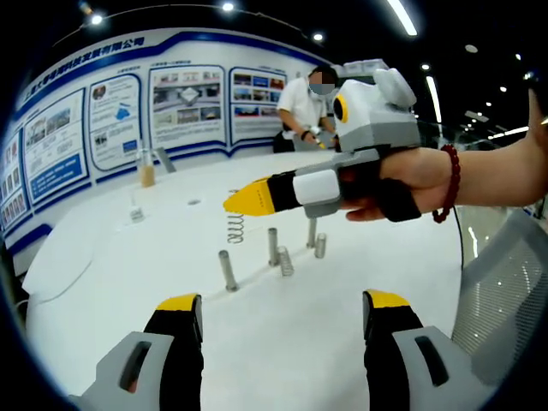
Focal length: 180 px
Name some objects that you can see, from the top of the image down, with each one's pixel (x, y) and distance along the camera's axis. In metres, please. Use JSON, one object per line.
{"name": "metal rod", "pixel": [312, 222], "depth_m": 0.271}
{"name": "metal rod", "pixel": [272, 232], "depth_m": 0.230}
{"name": "metal rod", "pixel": [319, 251], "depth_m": 0.268}
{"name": "metal rod", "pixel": [287, 268], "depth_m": 0.243}
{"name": "metal rod", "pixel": [231, 285], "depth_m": 0.204}

